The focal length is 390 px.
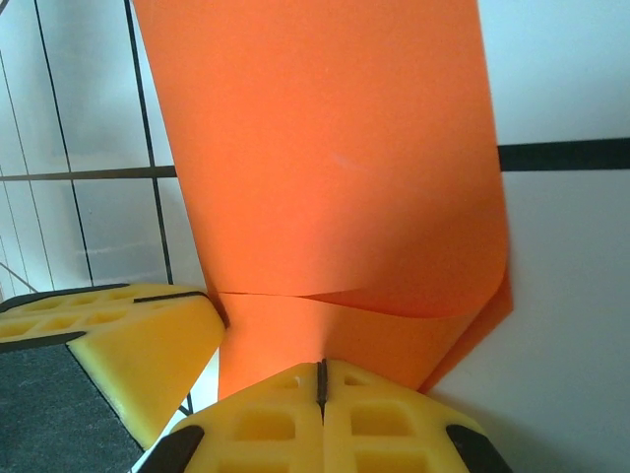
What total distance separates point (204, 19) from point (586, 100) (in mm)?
88

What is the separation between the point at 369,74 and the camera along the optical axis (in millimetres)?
70

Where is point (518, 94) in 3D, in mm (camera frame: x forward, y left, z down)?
(56, -30, -21)

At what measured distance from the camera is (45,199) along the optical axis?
0.831 feet

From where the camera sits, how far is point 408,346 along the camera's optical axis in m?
0.077

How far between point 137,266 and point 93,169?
0.054 m

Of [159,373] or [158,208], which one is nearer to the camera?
[159,373]

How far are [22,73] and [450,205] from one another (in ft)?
0.896

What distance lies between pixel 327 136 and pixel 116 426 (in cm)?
8.9

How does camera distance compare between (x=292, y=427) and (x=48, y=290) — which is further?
(x=48, y=290)

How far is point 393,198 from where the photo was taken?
72mm

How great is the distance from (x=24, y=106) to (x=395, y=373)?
28.2 cm

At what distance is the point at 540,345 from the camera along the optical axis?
61 mm

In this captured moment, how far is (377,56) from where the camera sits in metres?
0.068

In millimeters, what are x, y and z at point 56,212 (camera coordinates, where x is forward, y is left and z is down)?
(243, 162, -18)

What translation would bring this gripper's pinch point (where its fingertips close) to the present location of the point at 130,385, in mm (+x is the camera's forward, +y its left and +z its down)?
(5, 49, 3)

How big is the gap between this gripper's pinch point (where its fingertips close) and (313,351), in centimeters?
0.8

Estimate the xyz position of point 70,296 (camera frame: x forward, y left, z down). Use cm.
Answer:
(13.1, 8.3, 1.9)

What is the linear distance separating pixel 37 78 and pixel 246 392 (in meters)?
0.228

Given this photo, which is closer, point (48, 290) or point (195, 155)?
point (195, 155)

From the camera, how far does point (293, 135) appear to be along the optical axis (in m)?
0.086

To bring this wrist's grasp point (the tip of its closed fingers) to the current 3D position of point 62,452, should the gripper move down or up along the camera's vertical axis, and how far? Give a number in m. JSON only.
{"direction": "down", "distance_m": 0.018}

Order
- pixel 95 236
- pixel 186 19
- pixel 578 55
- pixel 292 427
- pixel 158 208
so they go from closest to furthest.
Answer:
pixel 578 55
pixel 292 427
pixel 186 19
pixel 158 208
pixel 95 236

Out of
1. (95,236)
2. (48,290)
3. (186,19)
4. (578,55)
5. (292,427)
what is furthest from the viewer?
(48,290)

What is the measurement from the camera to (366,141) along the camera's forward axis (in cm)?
7.4

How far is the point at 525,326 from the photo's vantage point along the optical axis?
6.2 centimetres

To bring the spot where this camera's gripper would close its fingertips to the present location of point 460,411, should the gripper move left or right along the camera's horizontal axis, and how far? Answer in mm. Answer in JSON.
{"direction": "right", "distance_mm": 26}
